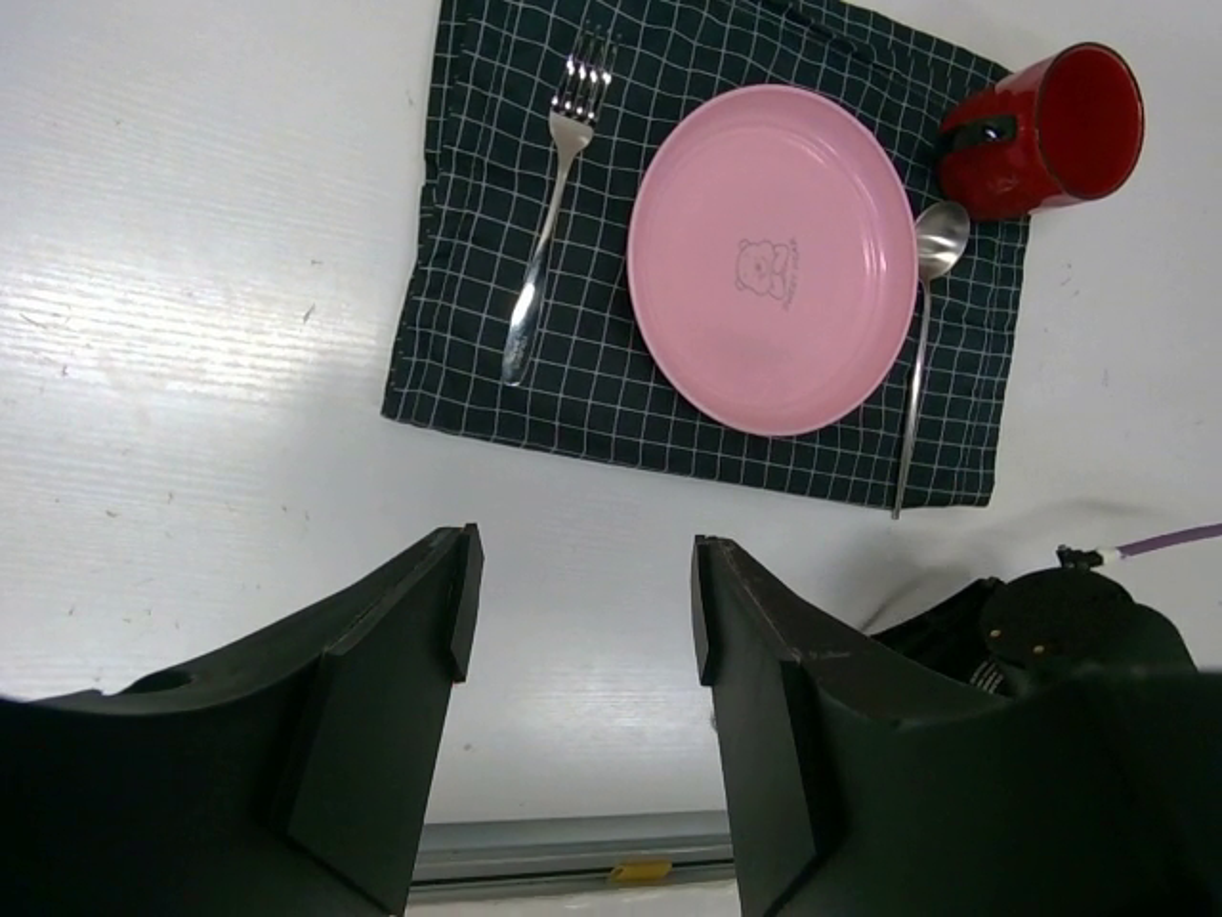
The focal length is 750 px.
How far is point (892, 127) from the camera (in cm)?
47.9
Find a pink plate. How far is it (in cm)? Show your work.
Pixel: (770, 258)
Edges: (772, 86), (772, 434)
Size in the image = 434 − 86 = 348 px
Actual size ≈ 19.9 cm
Distance from the camera = focal length × actual size ÷ size in the image = 750 × 19.9 ÷ 348 = 42.9 cm
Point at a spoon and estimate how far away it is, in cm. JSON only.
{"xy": [927, 327], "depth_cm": 49.6}
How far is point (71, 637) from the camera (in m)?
0.350
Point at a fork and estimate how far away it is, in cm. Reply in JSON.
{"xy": [554, 211], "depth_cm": 40.2}
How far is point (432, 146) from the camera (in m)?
0.384
